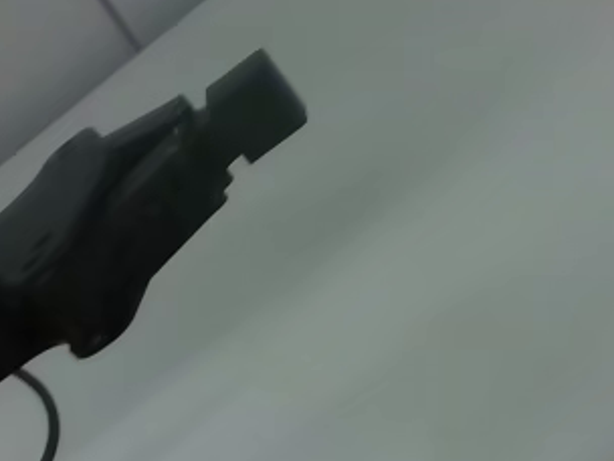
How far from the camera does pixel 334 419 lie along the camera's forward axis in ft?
1.48

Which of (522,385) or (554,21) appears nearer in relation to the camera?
(522,385)

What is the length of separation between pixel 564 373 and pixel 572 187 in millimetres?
88

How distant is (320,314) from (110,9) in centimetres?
29.3

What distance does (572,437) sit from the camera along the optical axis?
39.8 centimetres

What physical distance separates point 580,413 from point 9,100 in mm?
419

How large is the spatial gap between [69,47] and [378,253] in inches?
11.30

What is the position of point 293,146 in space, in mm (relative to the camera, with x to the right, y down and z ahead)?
(-6, -39, 576)

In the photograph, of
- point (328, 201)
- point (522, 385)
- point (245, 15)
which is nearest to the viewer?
point (522, 385)

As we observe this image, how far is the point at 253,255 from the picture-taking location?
1.758 feet

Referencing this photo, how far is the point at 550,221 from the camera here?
0.47 meters

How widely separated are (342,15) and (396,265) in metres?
0.19

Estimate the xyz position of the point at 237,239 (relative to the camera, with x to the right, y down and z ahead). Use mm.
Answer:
(-31, 4, 549)

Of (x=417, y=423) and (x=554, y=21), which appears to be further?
(x=554, y=21)

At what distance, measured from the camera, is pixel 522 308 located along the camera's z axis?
1.463 feet

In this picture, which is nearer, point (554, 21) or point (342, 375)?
point (342, 375)

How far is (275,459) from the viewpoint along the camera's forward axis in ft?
1.48

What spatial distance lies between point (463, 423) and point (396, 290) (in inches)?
2.99

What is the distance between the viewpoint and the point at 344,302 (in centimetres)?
49.0

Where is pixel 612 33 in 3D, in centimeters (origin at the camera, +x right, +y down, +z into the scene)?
(12.8, -8.2, 52.5)

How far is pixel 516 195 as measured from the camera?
48.6cm

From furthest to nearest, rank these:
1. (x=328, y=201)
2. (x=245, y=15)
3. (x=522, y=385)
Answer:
(x=245, y=15) > (x=328, y=201) > (x=522, y=385)

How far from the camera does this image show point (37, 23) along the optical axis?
27.15 inches
